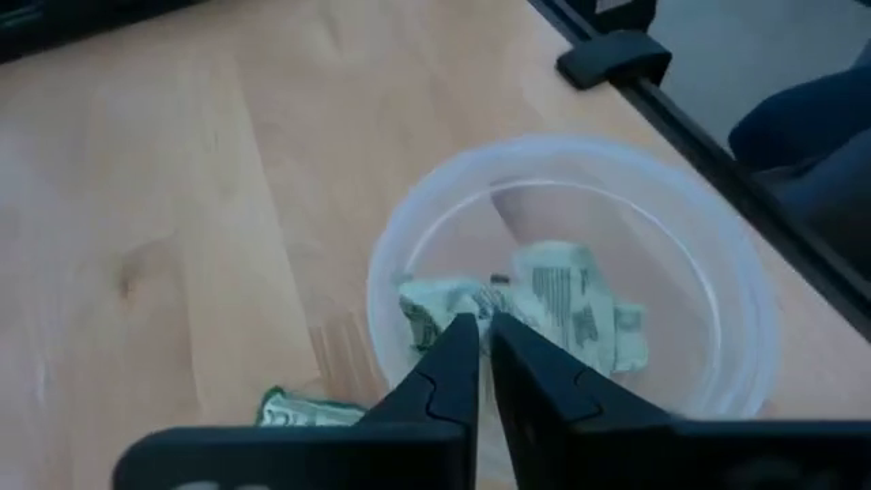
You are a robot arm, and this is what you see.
1. Give the horizontal offset in the image from the fingertips to the green packet.
The lateral offset of the green packet from the gripper fingertips is 2.5 inches to the left.
2. Please estimate how far the green packet lies ahead of the gripper tips along its pointing axis.
The fingertips would draw level with the green packet after a forward move of 1.1 inches.
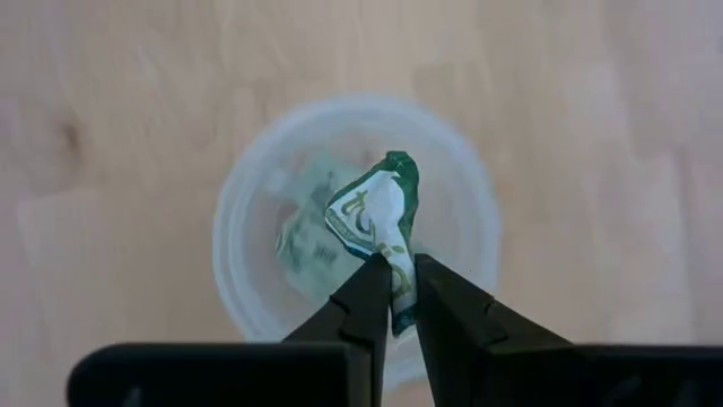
3. Give the horizontal offset in the image from the fingertips to the green packet near (369,213).
The lateral offset of the green packet near (369,213) from the gripper fingertips is 0.4 inches to the left.
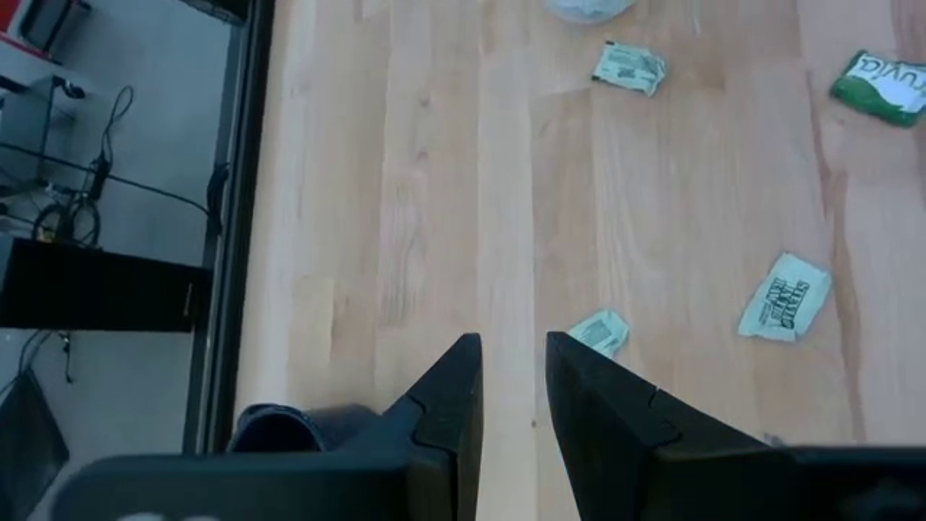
4. Give the horizontal offset in the image from the fingertips to the green packet near (878,86).
The lateral offset of the green packet near (878,86) from the gripper fingertips is 9.5 inches to the right.
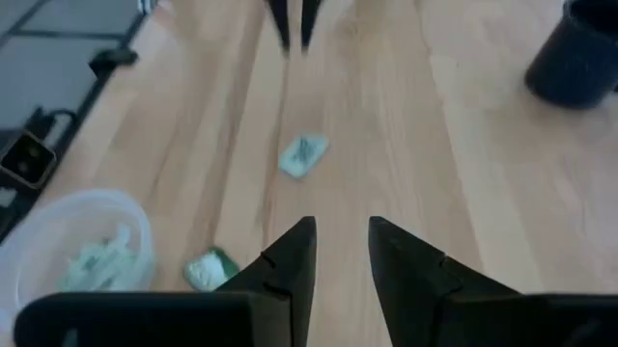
5. Give the horizontal offset in the image from the fingertips to the black mug.
The lateral offset of the black mug from the gripper fingertips is 10.8 inches to the right.
